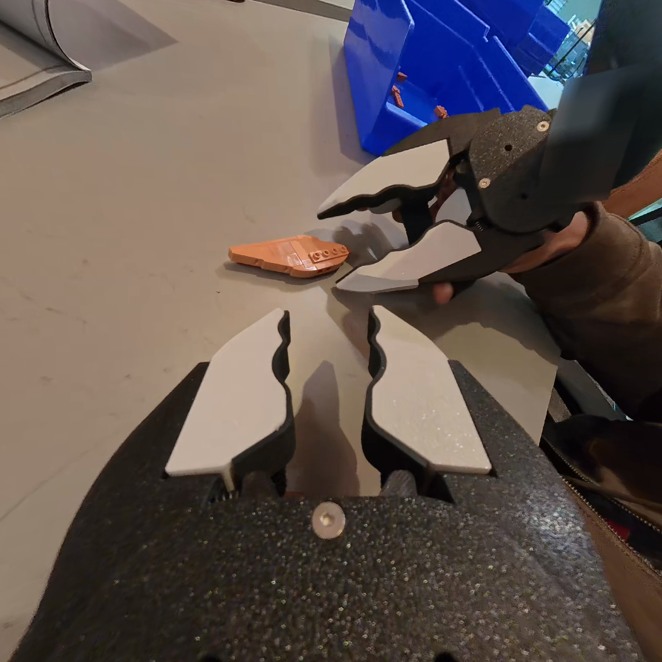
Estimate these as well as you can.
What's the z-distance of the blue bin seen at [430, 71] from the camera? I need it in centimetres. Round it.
46 cm
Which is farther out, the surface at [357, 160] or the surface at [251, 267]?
the surface at [357, 160]
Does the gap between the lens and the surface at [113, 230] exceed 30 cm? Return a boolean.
false
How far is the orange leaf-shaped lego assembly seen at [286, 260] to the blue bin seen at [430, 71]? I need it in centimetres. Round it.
51 cm
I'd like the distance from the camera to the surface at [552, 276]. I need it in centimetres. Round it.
23 cm
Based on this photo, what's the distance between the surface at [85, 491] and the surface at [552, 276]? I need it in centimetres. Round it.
33 cm
